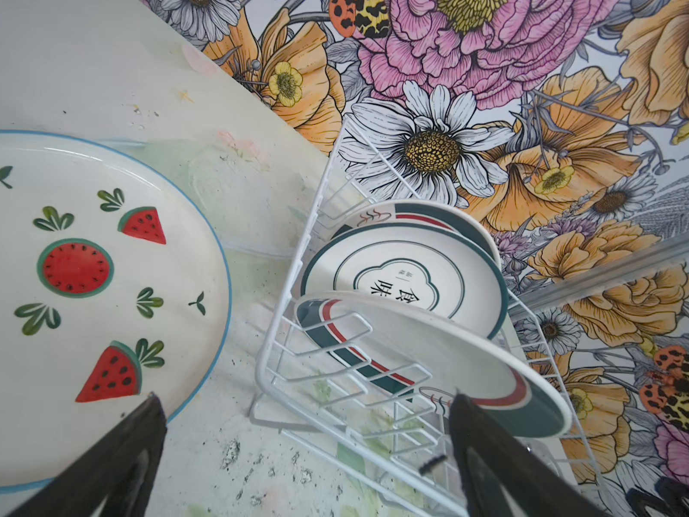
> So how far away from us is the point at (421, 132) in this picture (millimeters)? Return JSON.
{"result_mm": 540}
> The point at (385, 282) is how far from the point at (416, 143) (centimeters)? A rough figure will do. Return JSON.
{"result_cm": 37}
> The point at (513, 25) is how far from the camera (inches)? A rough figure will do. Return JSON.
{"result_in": 17}
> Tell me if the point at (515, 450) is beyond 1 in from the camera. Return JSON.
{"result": true}
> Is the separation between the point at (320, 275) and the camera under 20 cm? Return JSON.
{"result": false}
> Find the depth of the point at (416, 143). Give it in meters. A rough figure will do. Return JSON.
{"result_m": 0.56}
